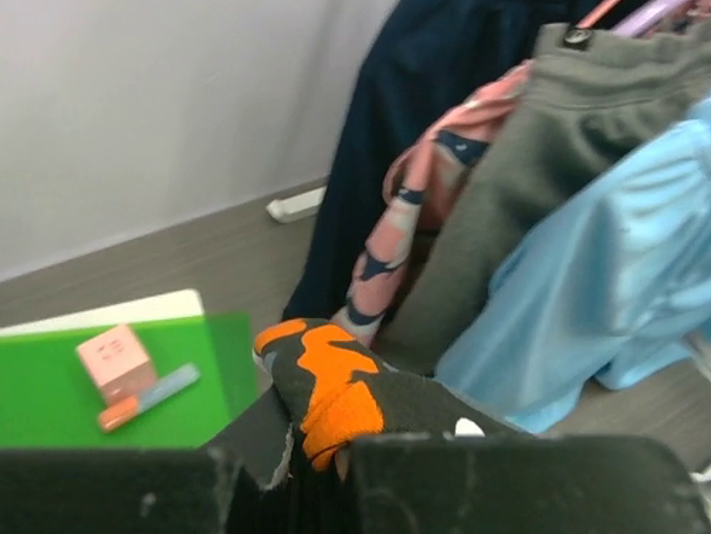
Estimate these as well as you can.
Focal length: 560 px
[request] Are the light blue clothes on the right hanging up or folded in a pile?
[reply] The light blue clothing is hanging up.
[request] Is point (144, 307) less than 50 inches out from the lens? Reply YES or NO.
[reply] YES
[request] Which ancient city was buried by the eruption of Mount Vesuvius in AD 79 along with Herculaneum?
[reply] Pompeii was buried by that eruption.
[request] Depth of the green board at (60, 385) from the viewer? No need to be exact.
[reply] 24 inches
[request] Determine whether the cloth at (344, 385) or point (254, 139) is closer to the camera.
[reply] the cloth at (344, 385)
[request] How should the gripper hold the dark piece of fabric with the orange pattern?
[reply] Pinch it firmly and lift slowly.
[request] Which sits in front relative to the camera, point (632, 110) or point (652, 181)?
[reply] point (652, 181)
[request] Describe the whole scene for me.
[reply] A gripper is at a dark fabric item with an orange pattern, next to a row of hanging clothes in navy, patterned pink, grey and light blue. On the left, a small pink cube and a blue and orange stick-like object rest on a bright green surface. Behind them are a grey floor and a plain pale wall.
